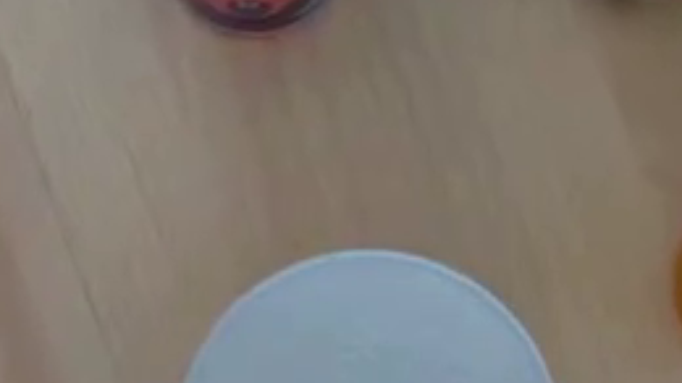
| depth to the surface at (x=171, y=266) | 171 mm |
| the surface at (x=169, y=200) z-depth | 173 mm |
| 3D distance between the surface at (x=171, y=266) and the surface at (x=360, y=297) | 79 mm |
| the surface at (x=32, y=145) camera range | 172 mm |
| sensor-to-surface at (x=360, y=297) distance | 101 mm |
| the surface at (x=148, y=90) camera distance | 175 mm |
